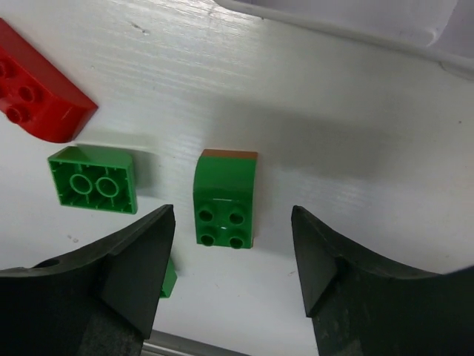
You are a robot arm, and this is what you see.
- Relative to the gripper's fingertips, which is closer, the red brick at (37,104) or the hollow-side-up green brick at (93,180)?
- the hollow-side-up green brick
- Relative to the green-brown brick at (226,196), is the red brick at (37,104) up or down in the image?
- up
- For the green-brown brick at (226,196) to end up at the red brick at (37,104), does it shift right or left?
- left
